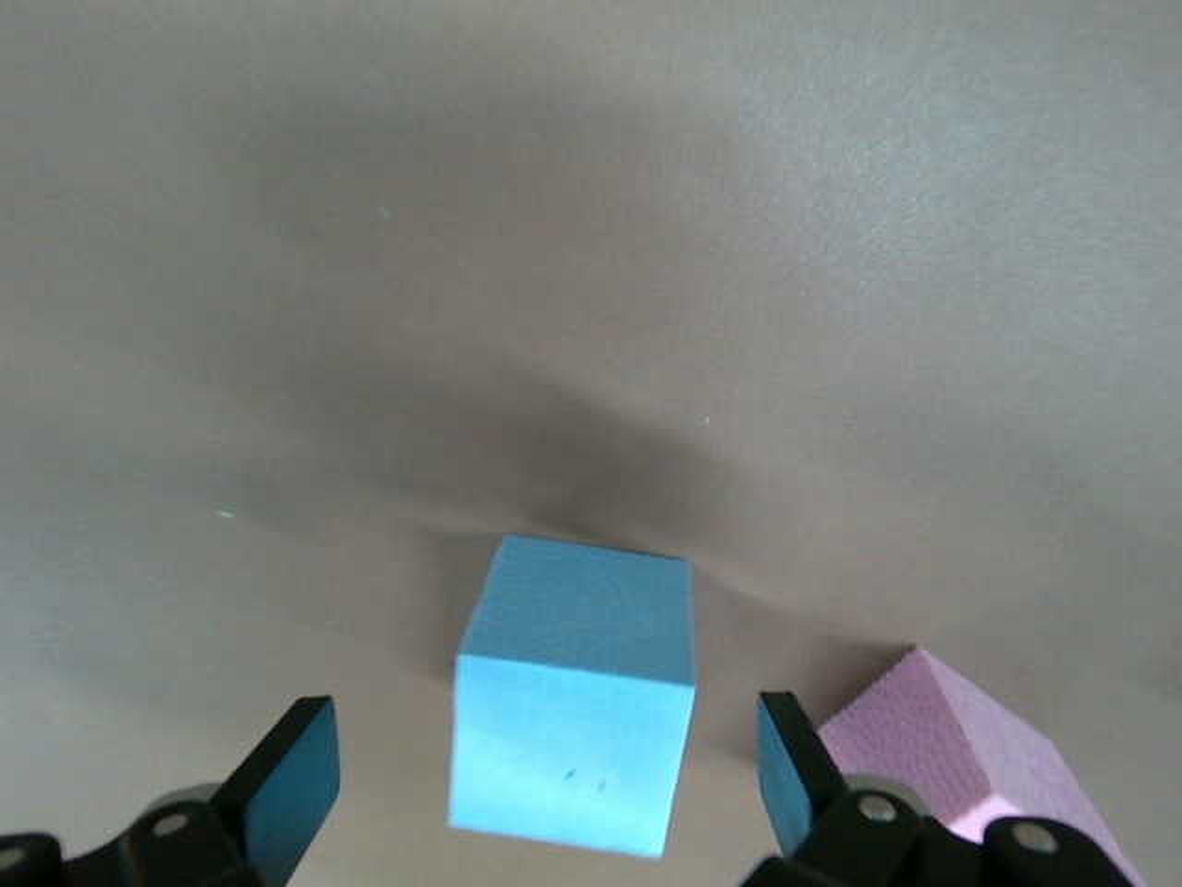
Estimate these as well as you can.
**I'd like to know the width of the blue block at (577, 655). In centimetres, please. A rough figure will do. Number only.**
6

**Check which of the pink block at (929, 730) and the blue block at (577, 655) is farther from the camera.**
pink block

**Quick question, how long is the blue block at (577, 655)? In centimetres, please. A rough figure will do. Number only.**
8

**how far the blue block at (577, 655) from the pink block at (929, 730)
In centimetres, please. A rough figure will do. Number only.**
11

